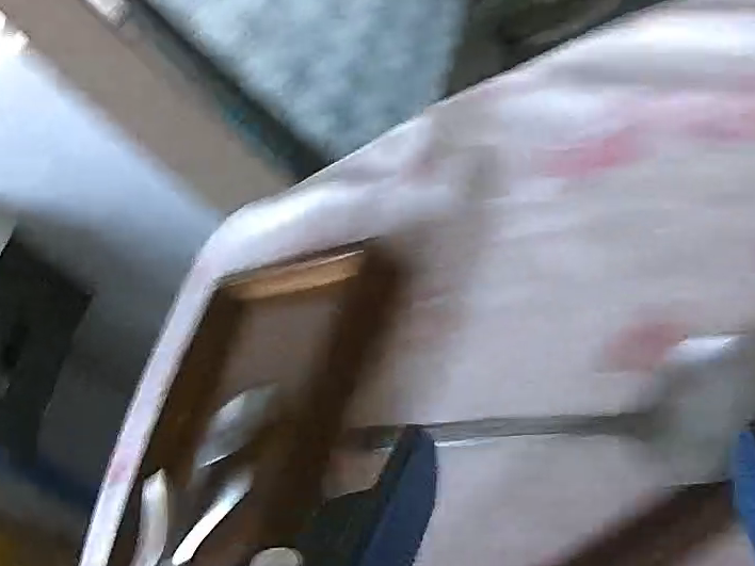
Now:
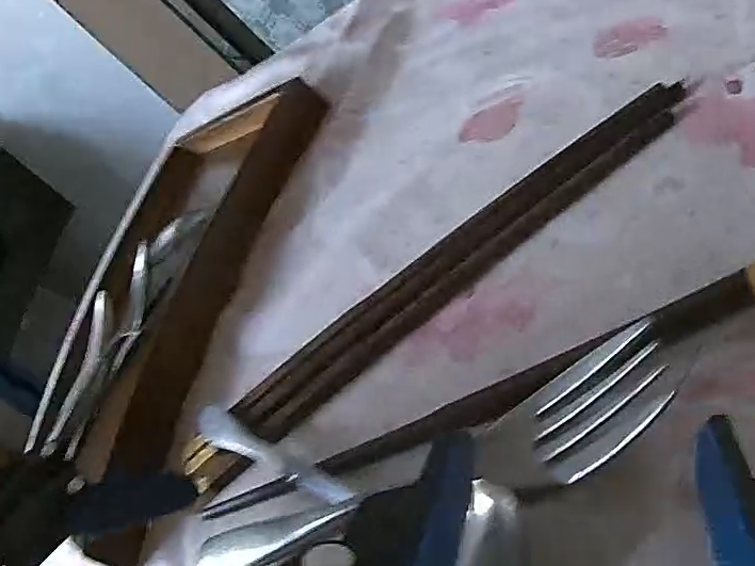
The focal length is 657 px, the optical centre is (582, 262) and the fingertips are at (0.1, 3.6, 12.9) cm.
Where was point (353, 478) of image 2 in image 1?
out of view
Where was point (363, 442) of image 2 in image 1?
out of view
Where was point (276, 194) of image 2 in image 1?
[354, 383]
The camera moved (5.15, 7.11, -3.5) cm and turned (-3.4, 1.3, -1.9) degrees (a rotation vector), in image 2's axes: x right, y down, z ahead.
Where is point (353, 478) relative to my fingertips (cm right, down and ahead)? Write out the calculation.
Same point in image 1: out of view, so can't triangulate
Depth ≈ 18.9 cm
Right of the camera ≈ -7.2 cm
Down from the camera ≈ 6.8 cm
Offset = (right, down, depth) - fingertips = (-7.2, 6.8, 18.9) - (0.1, 3.6, 12.9) = (-7.3, 3.2, 6.0) cm
Between the fingers? no
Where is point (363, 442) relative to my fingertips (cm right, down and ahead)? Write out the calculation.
Same point in image 1: out of view, so can't triangulate
Depth ≈ 19.4 cm
Right of the camera ≈ -7.0 cm
Down from the camera ≈ 5.7 cm
Offset = (right, down, depth) - fingertips = (-7.0, 5.7, 19.4) - (0.1, 3.6, 12.9) = (-7.1, 2.1, 6.5) cm
Between the fingers? no
